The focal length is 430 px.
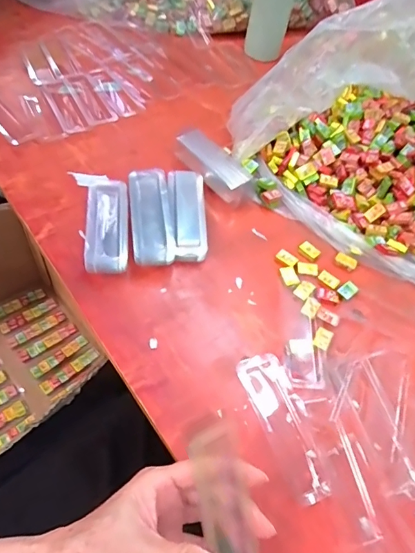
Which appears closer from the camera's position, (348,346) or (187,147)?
(348,346)

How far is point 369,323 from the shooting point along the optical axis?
1.657ft

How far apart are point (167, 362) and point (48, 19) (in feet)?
2.153

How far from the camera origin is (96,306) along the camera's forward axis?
0.471 meters

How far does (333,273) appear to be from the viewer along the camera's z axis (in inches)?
21.44

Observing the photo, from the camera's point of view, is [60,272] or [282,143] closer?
[60,272]

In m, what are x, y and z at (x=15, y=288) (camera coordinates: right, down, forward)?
(-0.414, 0.026, 0.934)

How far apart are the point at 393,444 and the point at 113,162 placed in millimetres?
499

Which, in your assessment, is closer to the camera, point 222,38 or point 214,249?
point 214,249

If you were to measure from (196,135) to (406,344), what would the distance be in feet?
1.297

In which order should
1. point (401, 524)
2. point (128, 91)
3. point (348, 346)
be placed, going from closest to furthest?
point (401, 524) → point (348, 346) → point (128, 91)

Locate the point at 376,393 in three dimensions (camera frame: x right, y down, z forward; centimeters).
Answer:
(17.3, 12.0, 44.8)

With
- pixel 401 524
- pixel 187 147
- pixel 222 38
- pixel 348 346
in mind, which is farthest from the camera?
pixel 222 38

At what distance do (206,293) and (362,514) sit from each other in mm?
265

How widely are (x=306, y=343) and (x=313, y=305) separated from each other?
5.4cm

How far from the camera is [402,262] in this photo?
55.3 centimetres

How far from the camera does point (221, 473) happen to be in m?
0.325

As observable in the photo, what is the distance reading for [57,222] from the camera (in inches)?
21.73

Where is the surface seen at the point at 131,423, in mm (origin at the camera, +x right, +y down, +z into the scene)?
(-103, 199, 593)

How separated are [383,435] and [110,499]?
26.6 centimetres

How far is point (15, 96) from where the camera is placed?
0.715 m

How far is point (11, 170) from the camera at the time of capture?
59.3cm

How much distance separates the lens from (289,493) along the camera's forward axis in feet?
1.268
